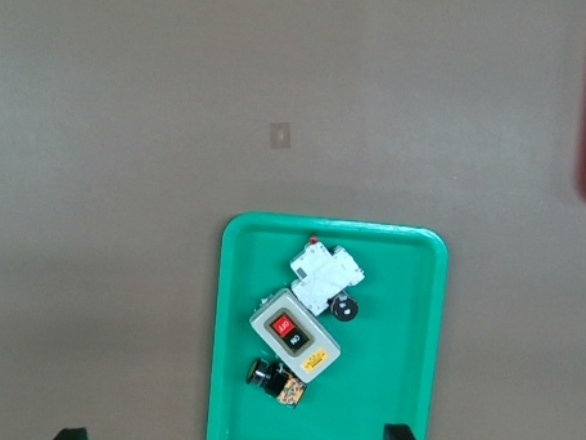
Prompt: how far between the green tray located at column 419, row 318 and pixel column 354, row 304
Response: about 0.098 m

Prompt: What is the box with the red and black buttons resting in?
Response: It is resting in the green tray.

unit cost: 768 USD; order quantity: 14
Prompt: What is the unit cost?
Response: 768 USD

Prompt: Give me the depth of pixel column 244, row 416.
Response: about 0.606 m

Prompt: please estimate depth for the green tray located at column 419, row 318
Response: about 0.603 m

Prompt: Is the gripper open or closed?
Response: The gripper looks open, with its two dark fingertips far apart at the bottom edge.

Prompt: How far off is pixel column 549, row 41 from whoever took this picture?
Response: about 0.609 m

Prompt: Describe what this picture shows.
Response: A green tray on a plain brownish-grey surface holds a grey box with red and black buttons and a few other electrical-looking parts, seen from above with two dark gripper tips at the bottom edge.

